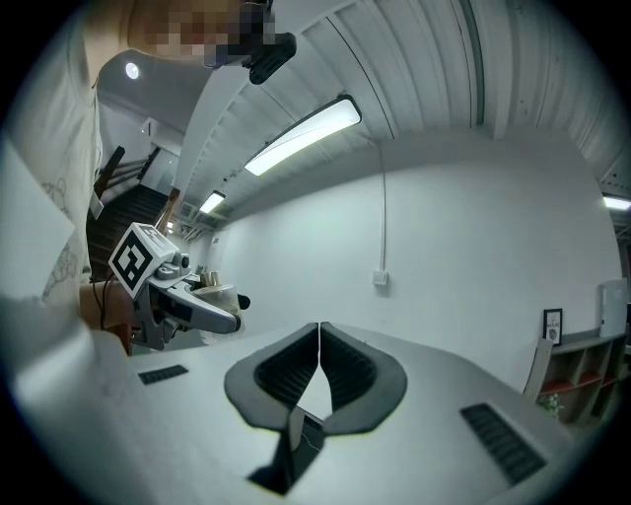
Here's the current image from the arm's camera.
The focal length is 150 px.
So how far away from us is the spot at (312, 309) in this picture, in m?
Around 1.127 meters

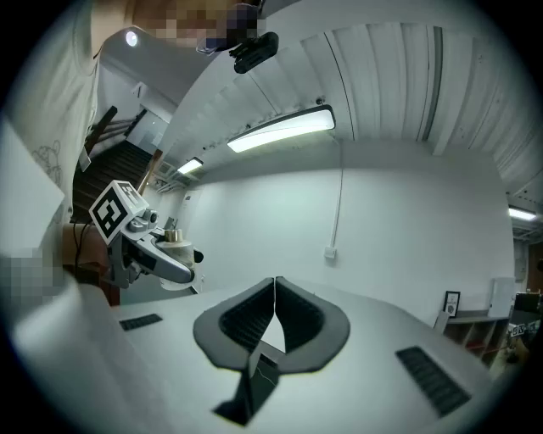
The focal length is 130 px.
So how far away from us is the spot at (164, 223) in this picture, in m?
Around 3.725 meters

